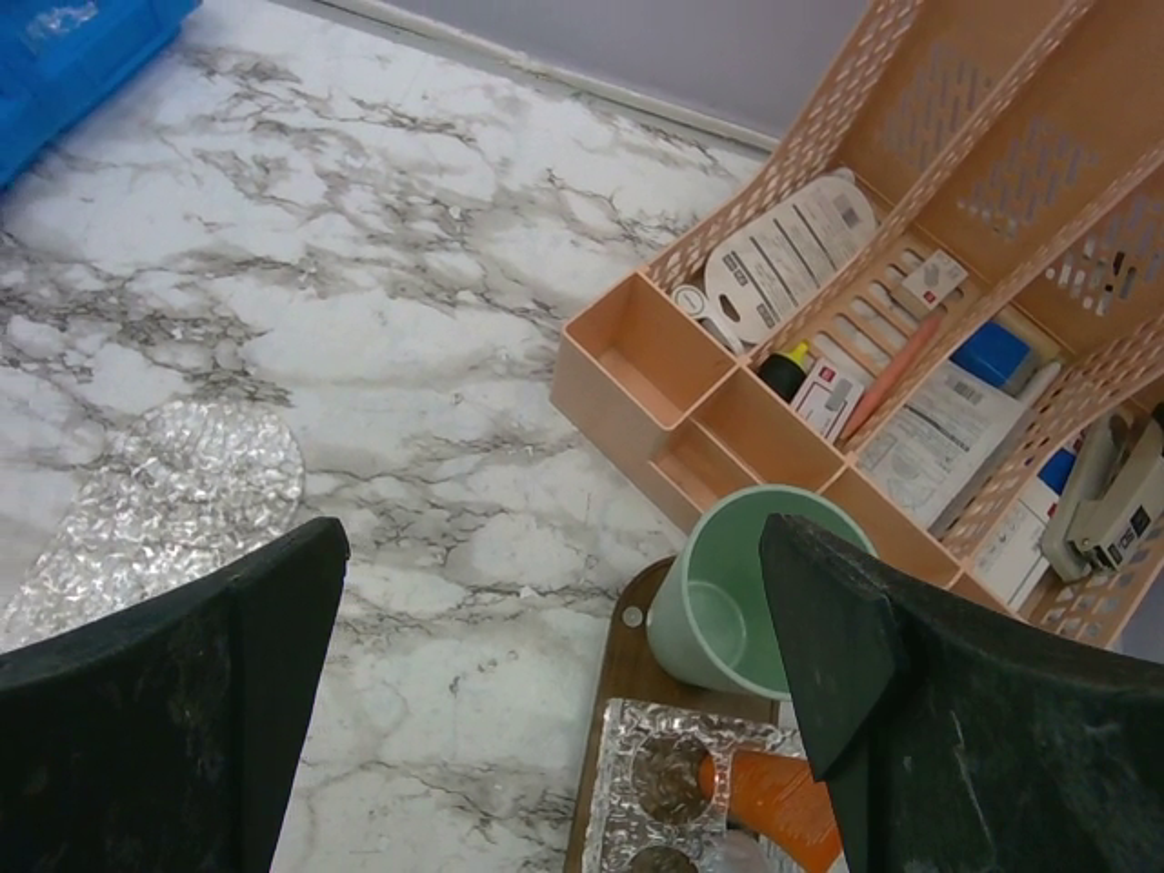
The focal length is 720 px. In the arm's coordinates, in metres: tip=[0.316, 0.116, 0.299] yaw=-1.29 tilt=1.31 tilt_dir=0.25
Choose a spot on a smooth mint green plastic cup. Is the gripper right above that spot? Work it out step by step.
Smooth mint green plastic cup: pixel (713, 581)
Going straight down, the gripper lands at: (503, 680)
Gap right in the image ≈ 0.115 m
Gap up in the image ≈ 0.051 m
Image right, in the arm's axes = (cos(yaw), sin(yaw)) = (cos(-1.29), sin(-1.29)) = (0.277, -0.961)
Image up, in the arm's axes = (-sin(yaw), cos(yaw)) = (0.961, 0.277)
Move = gap right * image right + gap up * image up = 0.115 * (0.277, -0.961) + 0.051 * (0.961, 0.277) = (0.081, -0.096) m
New position = tip + move = (0.316, 0.116) + (0.081, -0.096) = (0.397, 0.020) m
Distance to move = sqrt(0.081^2 + (-0.096)^2) = 0.126 m
Lined up (within 0.02 m)? 0.126 >= 0.02, so no
